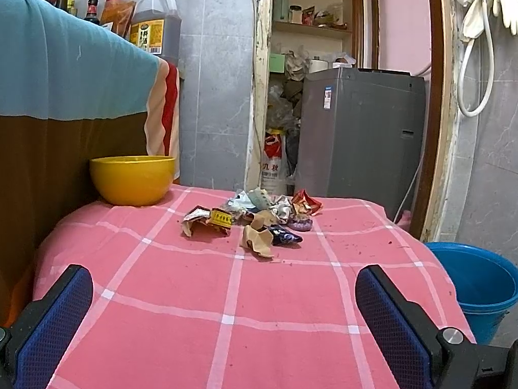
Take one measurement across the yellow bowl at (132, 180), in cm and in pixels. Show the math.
Actual size: about 11.5 cm
Edge pixels: (92, 181), (172, 181)
Size in the image = 172 - 92 = 80 px
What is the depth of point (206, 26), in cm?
81.4
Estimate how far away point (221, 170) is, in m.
0.910
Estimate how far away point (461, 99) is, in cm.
71.1
